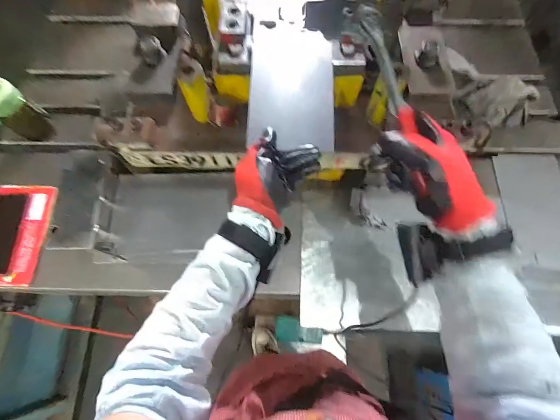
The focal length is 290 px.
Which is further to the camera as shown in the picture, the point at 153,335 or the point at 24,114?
the point at 24,114

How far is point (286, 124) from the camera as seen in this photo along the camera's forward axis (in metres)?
0.41

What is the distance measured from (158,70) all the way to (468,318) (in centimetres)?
59.1

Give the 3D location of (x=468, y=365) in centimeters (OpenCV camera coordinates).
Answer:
(19.2, 15.8, 29.6)

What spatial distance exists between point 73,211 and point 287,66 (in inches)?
15.60

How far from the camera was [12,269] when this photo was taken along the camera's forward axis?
0.55 meters

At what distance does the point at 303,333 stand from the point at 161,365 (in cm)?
104.7

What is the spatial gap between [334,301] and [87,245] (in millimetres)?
415

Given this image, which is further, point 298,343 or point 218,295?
point 298,343

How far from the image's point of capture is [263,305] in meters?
1.26

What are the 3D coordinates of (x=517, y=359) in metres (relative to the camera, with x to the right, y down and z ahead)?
(0.222, 0.139, 0.271)

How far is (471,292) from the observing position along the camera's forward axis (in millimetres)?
295

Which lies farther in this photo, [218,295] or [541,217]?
[541,217]

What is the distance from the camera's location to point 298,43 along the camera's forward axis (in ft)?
1.49

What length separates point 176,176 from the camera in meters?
0.60

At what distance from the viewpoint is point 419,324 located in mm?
508

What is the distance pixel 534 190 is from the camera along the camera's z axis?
58.6cm

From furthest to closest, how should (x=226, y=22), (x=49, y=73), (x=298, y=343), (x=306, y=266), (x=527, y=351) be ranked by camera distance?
(x=298, y=343)
(x=49, y=73)
(x=306, y=266)
(x=226, y=22)
(x=527, y=351)

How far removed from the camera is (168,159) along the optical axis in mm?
502

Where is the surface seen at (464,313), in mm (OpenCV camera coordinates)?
(193, 107, 303)

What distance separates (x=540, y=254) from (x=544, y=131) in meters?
0.28

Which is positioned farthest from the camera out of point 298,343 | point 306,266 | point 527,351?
point 298,343

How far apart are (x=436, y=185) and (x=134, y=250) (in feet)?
1.67
